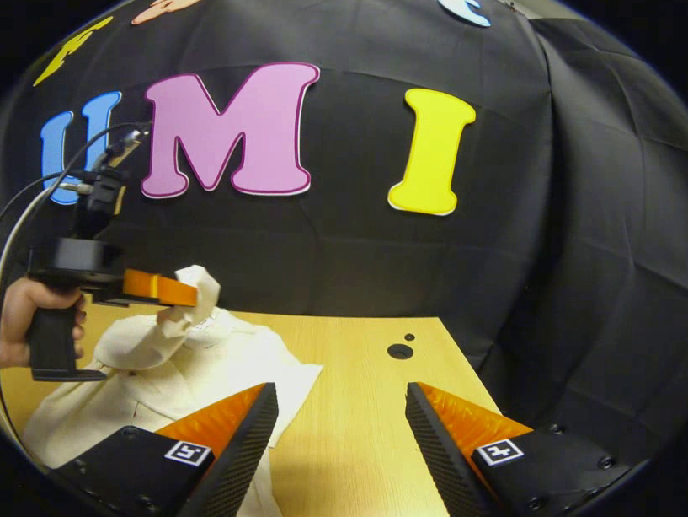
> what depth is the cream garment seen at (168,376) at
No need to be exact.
Roughly 32 centimetres.
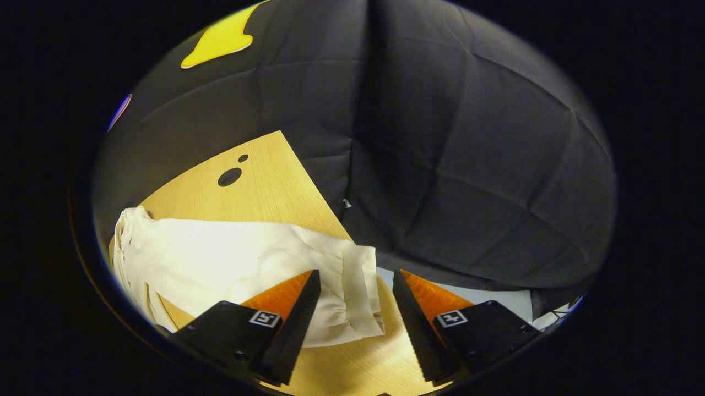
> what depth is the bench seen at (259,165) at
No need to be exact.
Roughly 30 centimetres.
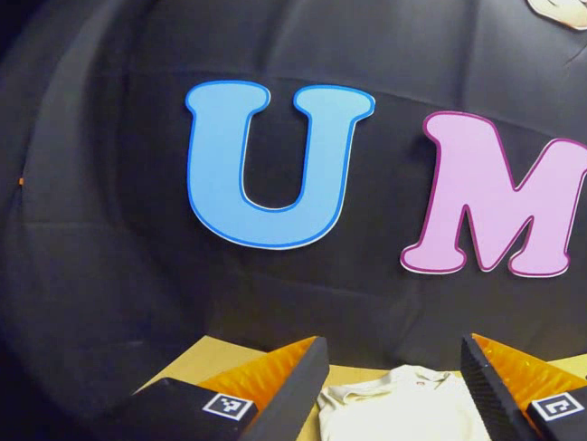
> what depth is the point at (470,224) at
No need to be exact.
Roughly 43 centimetres.
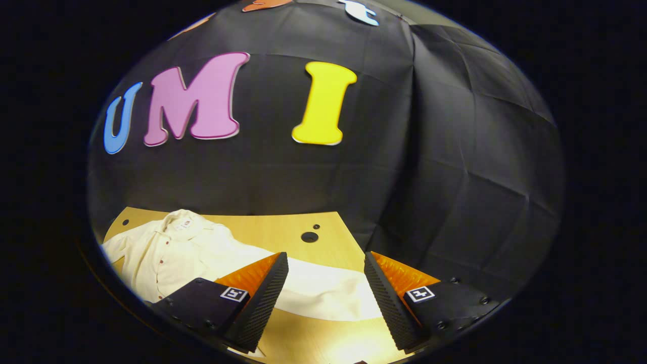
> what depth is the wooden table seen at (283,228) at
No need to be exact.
Roughly 50 centimetres.
